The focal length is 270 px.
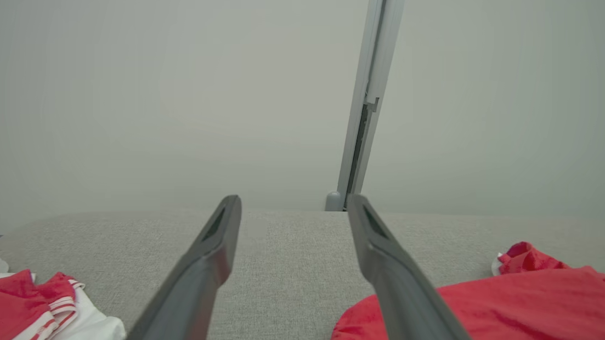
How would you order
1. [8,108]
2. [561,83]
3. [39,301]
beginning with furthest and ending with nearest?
[561,83] > [8,108] > [39,301]

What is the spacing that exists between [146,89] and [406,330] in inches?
27.37

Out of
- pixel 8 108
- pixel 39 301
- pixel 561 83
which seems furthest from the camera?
pixel 561 83

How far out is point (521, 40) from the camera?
2.060 feet

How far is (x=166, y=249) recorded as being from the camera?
1.028 feet

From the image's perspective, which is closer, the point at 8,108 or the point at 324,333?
the point at 324,333

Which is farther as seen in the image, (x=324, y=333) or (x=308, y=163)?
(x=308, y=163)

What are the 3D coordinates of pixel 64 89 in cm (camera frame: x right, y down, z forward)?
(-52.5, -18.0, 58.2)

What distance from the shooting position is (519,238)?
0.400 metres

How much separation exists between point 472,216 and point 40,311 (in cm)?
58.7

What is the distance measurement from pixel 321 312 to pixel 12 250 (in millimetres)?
371

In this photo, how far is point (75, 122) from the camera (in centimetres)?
61.3

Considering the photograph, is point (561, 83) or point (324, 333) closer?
point (324, 333)

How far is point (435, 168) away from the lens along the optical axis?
752 mm

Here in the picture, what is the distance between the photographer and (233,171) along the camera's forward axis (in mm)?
708

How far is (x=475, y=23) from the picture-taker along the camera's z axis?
0.607 metres

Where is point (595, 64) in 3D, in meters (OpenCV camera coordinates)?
(0.751, -0.272, 0.660)

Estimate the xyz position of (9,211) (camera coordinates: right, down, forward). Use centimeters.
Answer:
(-79.6, 11.1, 68.3)

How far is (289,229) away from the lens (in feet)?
1.228

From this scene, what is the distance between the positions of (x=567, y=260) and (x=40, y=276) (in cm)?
64.8

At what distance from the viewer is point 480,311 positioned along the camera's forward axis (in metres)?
0.192

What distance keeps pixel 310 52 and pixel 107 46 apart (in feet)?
1.407

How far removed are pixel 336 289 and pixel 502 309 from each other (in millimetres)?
140
